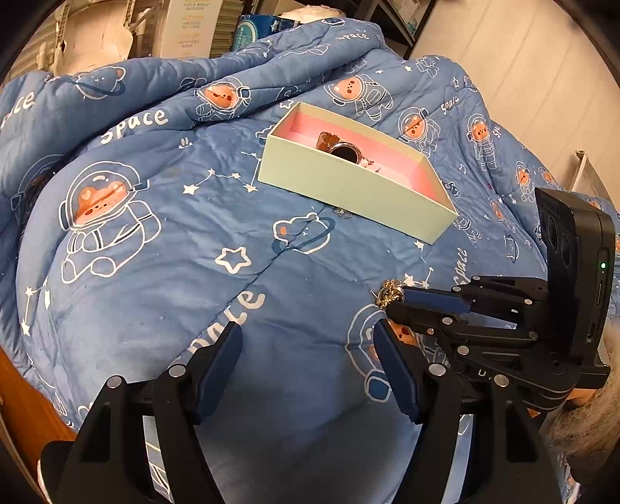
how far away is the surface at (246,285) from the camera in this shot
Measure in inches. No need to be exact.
About 6 inches.
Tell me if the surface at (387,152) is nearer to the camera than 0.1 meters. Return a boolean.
False
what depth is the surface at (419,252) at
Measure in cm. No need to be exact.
About 22 centimeters.
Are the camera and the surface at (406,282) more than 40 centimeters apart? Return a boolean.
False
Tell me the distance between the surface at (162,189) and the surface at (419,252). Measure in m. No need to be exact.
About 0.24 meters.
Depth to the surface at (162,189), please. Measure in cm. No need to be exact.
About 15 centimeters.
